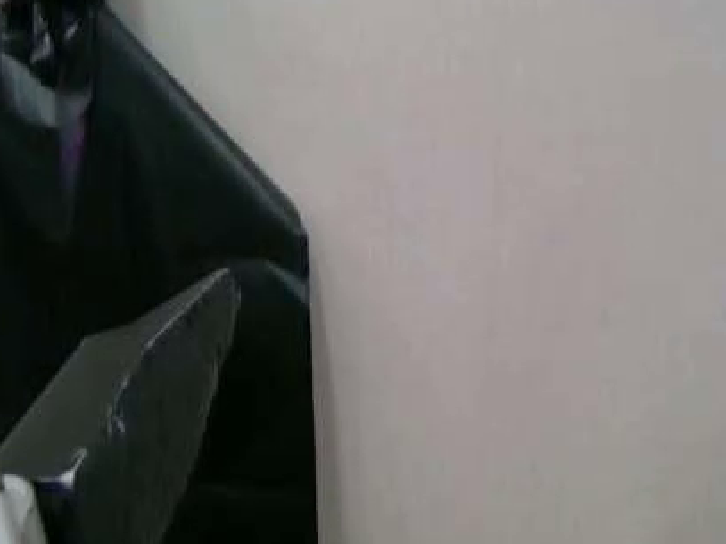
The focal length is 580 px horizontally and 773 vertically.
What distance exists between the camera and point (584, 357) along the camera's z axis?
0.368 meters

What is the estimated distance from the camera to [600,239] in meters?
0.354

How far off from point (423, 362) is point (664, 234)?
0.166m

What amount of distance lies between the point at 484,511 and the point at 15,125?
35.6 centimetres

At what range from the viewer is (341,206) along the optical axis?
375 millimetres

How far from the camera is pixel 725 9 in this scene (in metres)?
0.322

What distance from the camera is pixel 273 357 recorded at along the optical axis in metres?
0.380

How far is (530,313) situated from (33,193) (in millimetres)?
322

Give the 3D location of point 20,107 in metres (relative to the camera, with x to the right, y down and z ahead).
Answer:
(-0.210, -0.076, 0.377)

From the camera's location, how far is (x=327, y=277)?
0.385m

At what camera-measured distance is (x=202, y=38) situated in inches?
14.65

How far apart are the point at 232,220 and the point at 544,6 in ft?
0.703

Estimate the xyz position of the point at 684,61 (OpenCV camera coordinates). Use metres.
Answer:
(0.192, -0.095, 0.330)

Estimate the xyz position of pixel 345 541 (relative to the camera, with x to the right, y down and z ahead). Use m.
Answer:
(-0.013, 0.145, 0.415)

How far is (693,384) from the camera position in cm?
36.0

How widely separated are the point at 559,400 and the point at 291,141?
0.216 meters

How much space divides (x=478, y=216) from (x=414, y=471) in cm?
13.9

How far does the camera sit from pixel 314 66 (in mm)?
363
